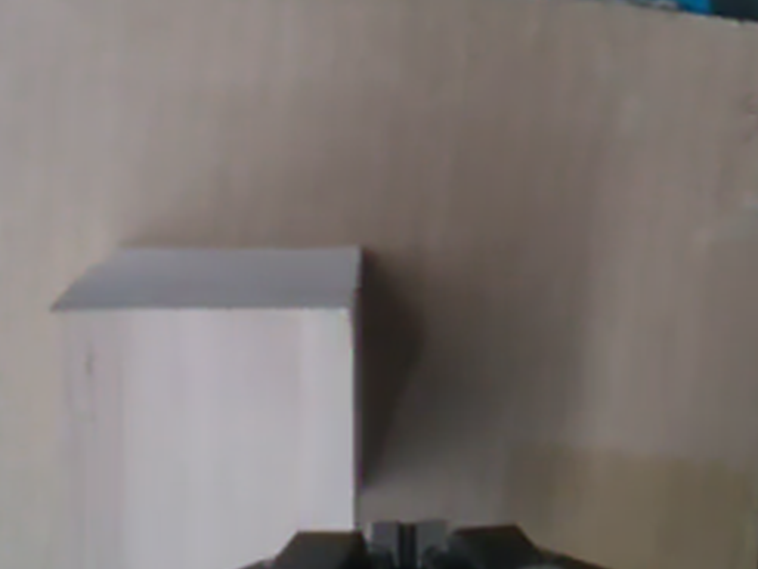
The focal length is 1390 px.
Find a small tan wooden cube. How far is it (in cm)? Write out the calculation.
Position in the image: (218, 391)
Opposite edges: (66, 434), (354, 434)
Span in pixels = 354 - 66 = 288 px
Real span ≈ 5.6 cm
Depth = focal length × real span / span in pixels = 1390 × 5.6 / 288 = 27.0 cm
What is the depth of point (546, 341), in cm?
33.2
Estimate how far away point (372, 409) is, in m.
0.334
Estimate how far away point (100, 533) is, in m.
0.276
